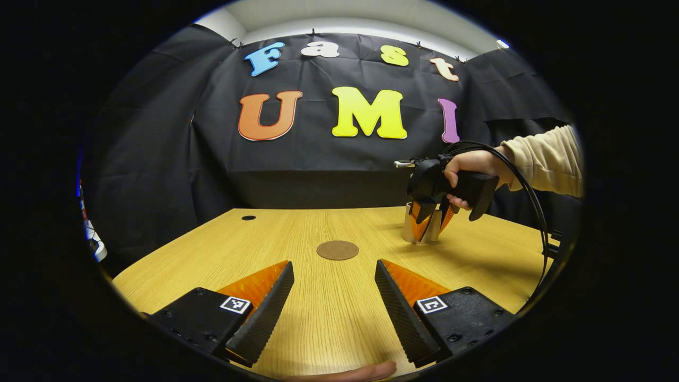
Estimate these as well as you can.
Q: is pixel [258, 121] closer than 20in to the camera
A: no
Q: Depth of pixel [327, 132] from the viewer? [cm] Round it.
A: About 66cm.
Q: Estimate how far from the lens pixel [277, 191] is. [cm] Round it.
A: 66cm.
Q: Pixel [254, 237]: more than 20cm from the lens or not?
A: yes
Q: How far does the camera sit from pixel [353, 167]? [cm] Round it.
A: Somewhere near 68cm.
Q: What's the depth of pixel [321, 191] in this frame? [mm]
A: Depth: 687mm.
